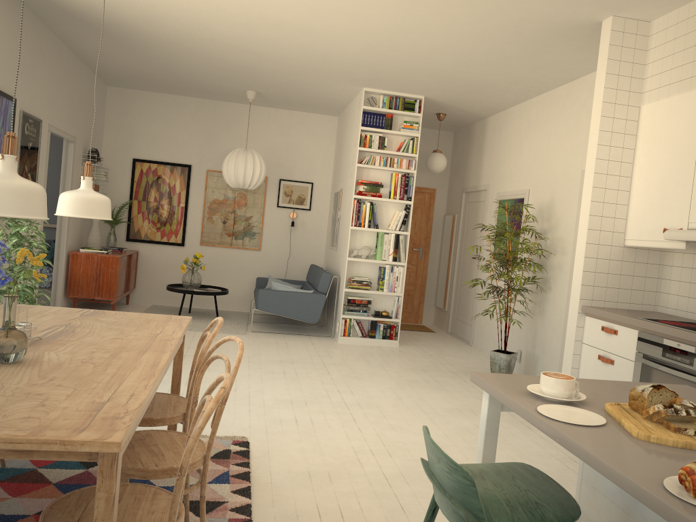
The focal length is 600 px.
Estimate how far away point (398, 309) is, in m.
7.095
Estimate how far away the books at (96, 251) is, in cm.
714.1
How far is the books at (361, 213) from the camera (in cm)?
695.6
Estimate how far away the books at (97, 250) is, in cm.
713.9
